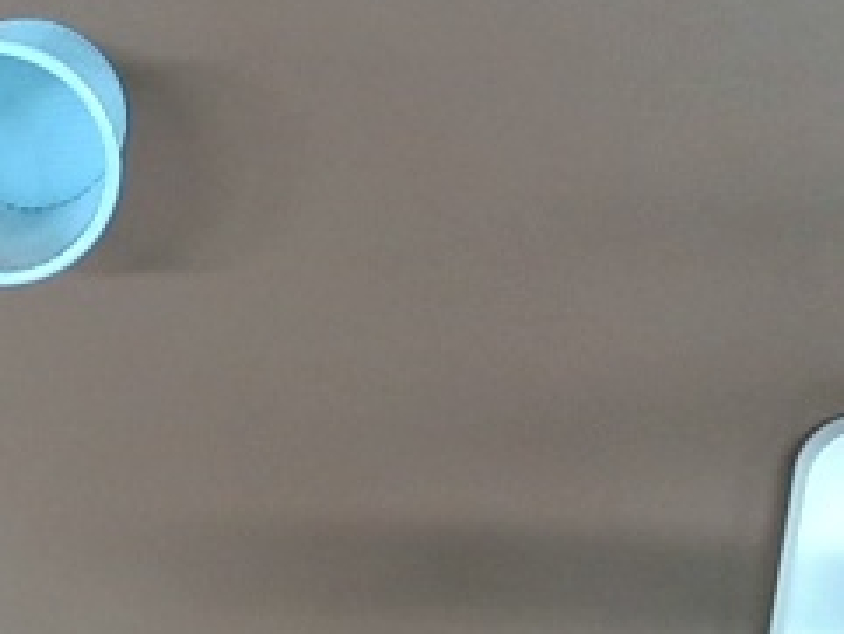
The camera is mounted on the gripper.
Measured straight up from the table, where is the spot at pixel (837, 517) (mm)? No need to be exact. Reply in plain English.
Its height is 16mm.
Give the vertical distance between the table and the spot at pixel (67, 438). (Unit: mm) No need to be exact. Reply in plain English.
It's 0mm up.
